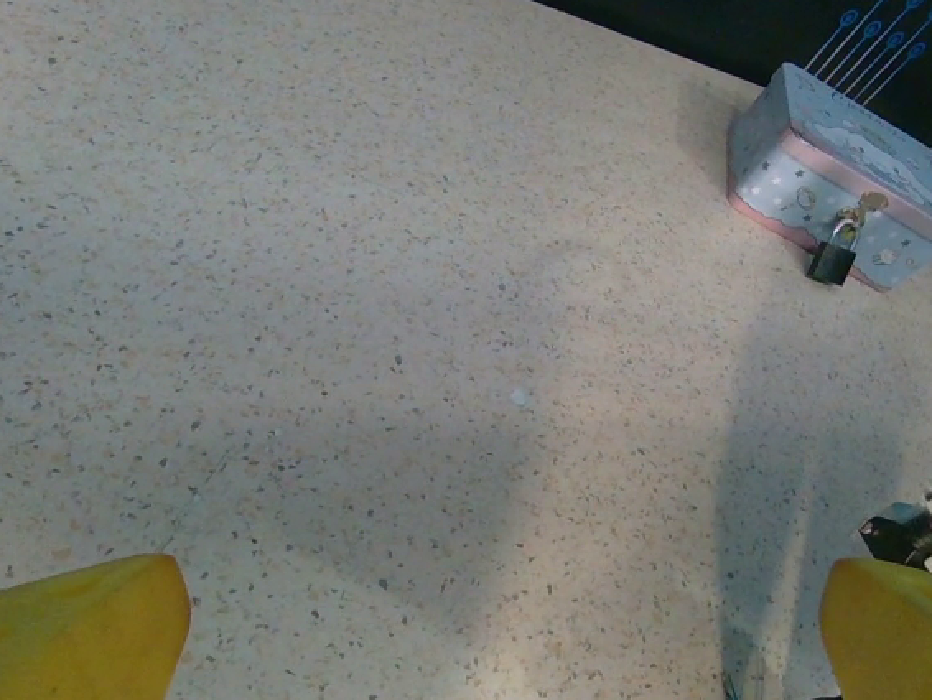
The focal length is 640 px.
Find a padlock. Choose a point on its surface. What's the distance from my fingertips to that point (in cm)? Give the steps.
Where the fingertips would meet: pixel (501, 592), depth ≈ 9.3 cm
Padlock: pixel (834, 257), depth ≈ 50.0 cm
Ahead = object depth - fingertip depth = 50.0 - 9.3 = 40.7 cm
Right of the fingertips ≈ 26.7 cm
Down from the fingertips ≈ -11.2 cm
Distance = √(ahead² + right² + down²) = √(40.7² + 26.7² + (-11.2)²) = 49.9 cm
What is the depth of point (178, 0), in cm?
38.6
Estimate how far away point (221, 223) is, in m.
0.31
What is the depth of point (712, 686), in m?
0.28
